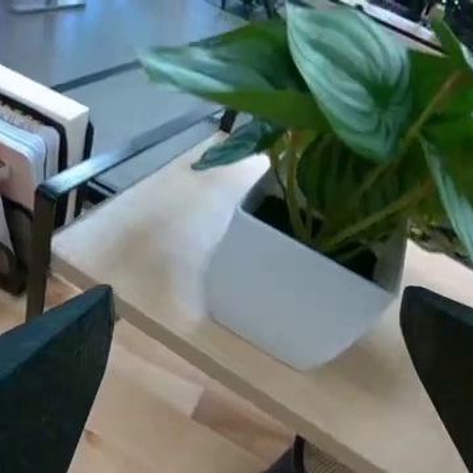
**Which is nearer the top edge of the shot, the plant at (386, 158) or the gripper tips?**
the plant at (386, 158)

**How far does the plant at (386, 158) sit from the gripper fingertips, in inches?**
2.7 inches

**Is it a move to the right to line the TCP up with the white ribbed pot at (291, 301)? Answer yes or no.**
yes

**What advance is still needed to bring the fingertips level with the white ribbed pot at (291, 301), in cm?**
6.2 centimeters

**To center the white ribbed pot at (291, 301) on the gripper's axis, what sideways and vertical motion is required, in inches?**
right 0.6 inches, down 1.3 inches

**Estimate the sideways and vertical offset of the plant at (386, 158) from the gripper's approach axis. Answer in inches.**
right 1.6 inches, up 1.2 inches

